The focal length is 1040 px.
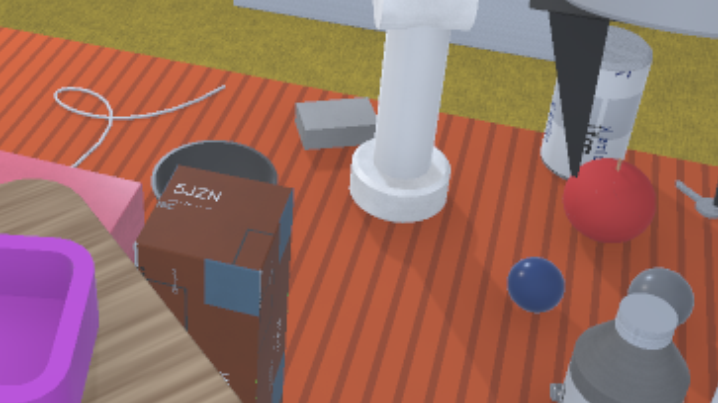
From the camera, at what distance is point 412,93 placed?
796 mm

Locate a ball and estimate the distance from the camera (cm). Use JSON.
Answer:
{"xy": [535, 285], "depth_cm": 77.5}

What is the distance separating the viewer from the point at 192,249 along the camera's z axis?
1.679 feet

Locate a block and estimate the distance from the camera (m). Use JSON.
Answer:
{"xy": [335, 123], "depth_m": 0.921}

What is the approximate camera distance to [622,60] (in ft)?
2.777

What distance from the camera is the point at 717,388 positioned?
75.7cm
